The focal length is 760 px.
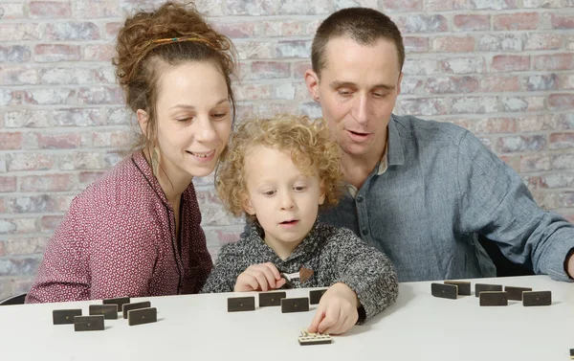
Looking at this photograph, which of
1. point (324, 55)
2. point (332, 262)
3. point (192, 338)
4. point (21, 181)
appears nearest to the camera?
point (192, 338)

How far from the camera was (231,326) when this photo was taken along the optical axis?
1.50m

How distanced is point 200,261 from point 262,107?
1.43m

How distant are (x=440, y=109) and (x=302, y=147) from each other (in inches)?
78.0

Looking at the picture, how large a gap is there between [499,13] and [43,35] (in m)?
2.18

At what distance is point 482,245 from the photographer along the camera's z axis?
2.35 m

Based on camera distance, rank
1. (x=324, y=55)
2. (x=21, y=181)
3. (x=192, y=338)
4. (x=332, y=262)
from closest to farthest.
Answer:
1. (x=192, y=338)
2. (x=332, y=262)
3. (x=324, y=55)
4. (x=21, y=181)

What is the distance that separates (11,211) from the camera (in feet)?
11.8

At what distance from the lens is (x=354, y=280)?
63.4 inches

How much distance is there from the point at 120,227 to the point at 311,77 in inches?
33.0

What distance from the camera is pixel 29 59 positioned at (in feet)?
11.5

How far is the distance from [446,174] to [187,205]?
773mm

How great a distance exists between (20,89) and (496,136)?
230 centimetres

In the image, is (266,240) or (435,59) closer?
(266,240)

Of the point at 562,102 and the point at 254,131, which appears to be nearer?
the point at 254,131

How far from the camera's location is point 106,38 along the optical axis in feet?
11.5

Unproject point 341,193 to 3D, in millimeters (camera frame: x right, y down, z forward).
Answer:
(147, 37, 2070)

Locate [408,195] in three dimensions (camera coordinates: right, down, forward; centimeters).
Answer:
(36, 5, 227)

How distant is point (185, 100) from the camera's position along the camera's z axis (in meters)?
1.89

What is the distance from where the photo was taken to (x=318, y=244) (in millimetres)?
1918

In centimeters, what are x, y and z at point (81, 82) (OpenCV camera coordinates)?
(-95, -45, 352)

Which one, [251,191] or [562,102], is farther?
[562,102]

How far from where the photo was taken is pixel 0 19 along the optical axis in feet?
11.4
